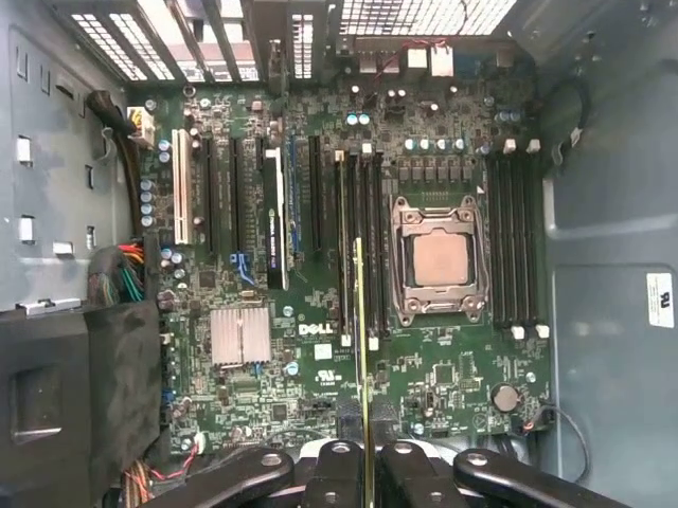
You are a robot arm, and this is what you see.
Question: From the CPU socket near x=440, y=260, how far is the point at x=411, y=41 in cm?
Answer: 16.5 centimetres.

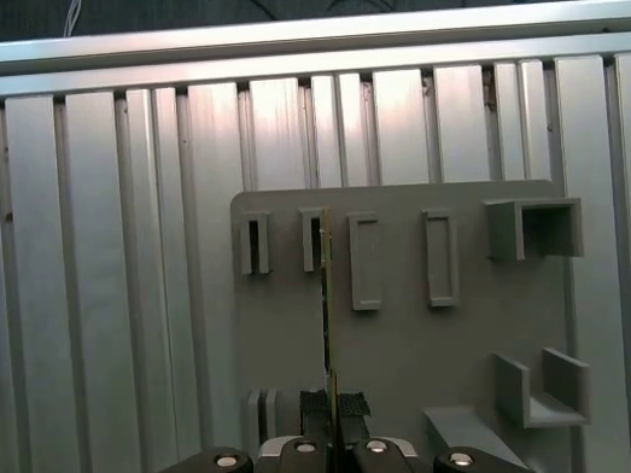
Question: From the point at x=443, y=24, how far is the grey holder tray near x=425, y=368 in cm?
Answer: 22.0 centimetres.

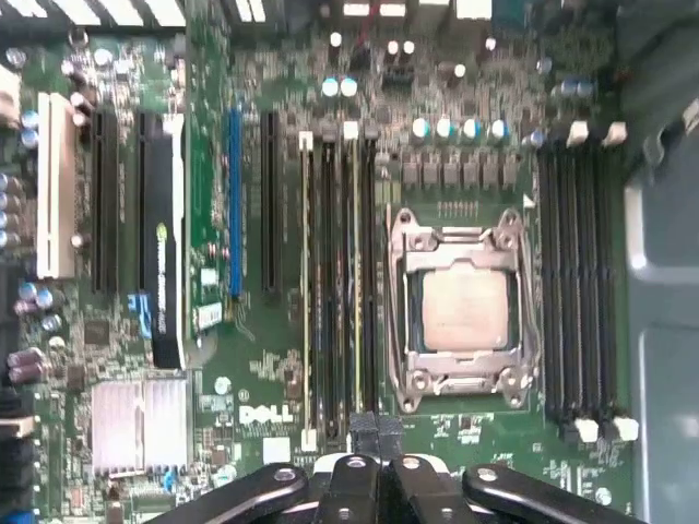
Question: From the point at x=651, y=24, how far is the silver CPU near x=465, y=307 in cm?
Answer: 16.2 centimetres.

